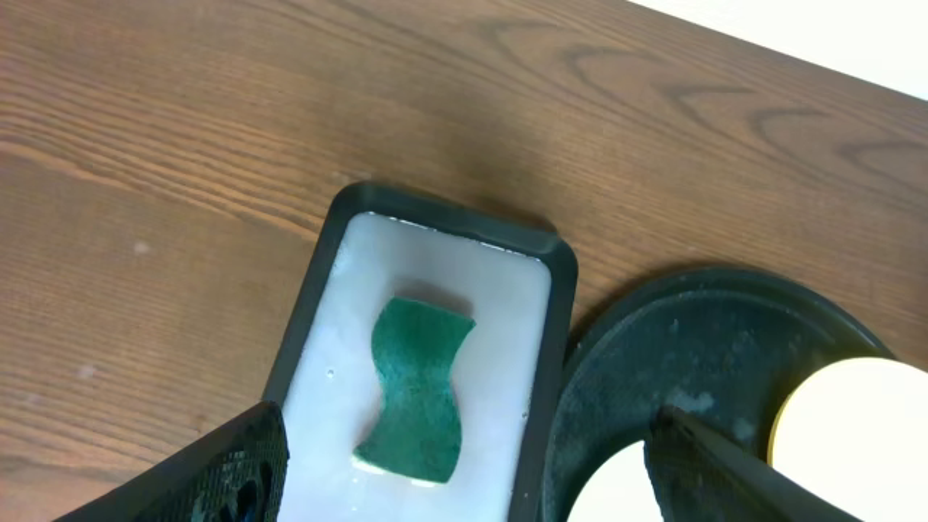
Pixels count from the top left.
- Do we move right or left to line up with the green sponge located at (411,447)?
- Left.
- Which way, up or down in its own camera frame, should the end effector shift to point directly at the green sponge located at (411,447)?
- Down.
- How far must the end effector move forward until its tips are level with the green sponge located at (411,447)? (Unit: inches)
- Around 6 inches.
